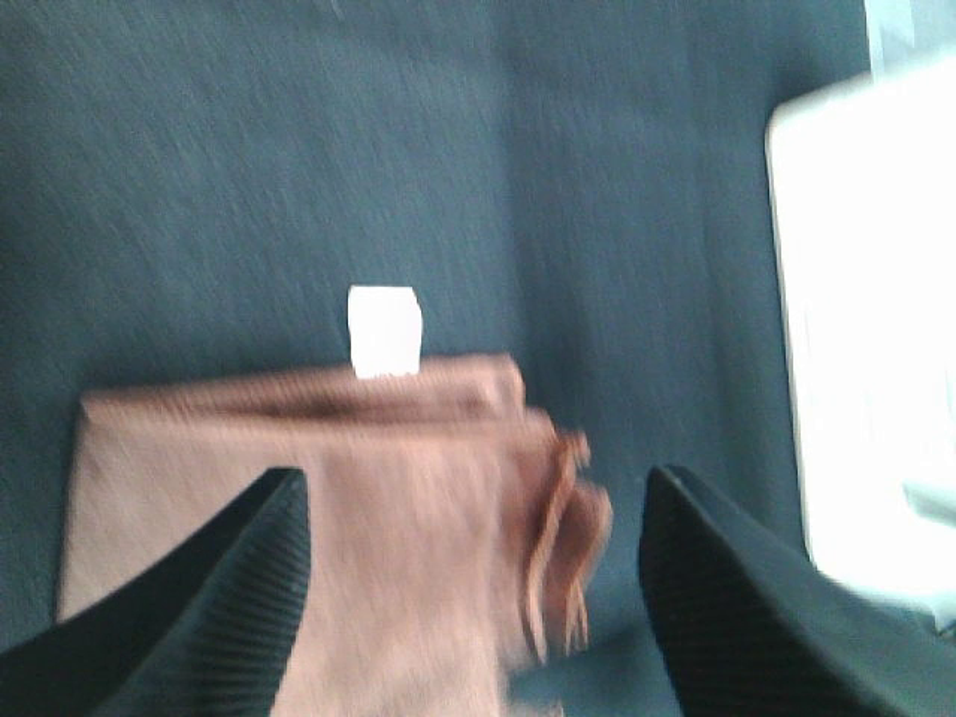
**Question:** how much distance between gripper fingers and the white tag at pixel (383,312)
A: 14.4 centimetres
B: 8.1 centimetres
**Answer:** A

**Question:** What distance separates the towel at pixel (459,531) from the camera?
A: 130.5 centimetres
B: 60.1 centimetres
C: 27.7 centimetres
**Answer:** C

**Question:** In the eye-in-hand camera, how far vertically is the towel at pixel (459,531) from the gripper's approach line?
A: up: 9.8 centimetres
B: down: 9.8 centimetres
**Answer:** B

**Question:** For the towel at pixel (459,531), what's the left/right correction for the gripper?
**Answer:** left: 0.4 centimetres

